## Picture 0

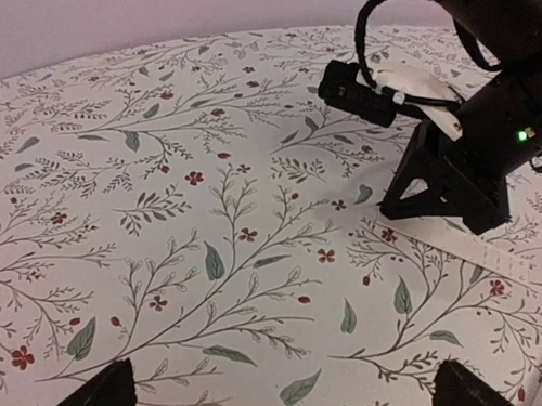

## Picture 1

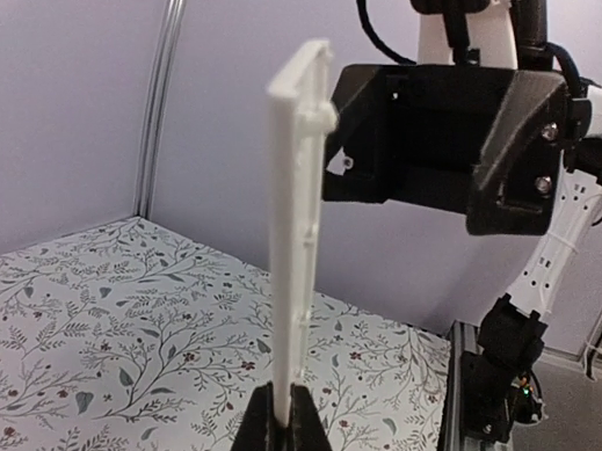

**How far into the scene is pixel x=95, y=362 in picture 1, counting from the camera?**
404 mm

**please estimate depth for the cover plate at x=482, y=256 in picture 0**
280 mm

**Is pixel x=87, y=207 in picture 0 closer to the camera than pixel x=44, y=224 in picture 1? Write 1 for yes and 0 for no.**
1

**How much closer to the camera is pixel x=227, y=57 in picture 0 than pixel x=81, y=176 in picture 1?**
201 mm

